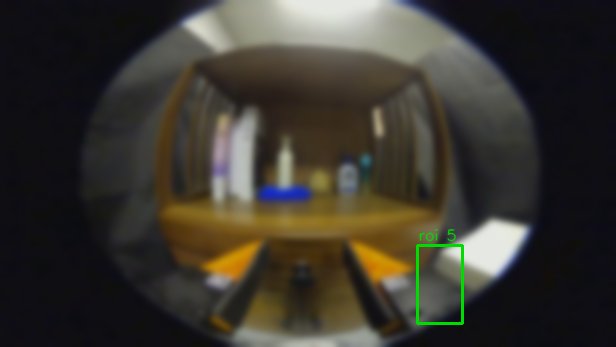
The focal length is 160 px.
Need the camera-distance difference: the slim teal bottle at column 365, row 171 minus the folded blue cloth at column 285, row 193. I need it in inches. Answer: 3.2
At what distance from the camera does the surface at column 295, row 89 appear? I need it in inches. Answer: 15.4
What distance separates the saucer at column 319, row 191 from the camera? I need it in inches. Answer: 17.5
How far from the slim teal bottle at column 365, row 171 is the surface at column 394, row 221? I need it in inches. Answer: 10.5
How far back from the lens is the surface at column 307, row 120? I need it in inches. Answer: 20.4
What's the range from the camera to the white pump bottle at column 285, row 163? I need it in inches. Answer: 16.7
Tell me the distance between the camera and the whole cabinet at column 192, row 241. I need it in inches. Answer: 7.0
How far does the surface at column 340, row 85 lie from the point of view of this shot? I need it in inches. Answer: 14.1
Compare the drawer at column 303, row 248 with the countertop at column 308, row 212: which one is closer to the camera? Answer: drawer
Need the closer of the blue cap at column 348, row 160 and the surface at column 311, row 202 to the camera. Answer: surface at column 311, row 202
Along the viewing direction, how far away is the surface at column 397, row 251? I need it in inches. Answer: 7.9
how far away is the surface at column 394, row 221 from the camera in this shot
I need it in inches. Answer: 8.5
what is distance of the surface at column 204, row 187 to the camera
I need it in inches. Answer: 13.2
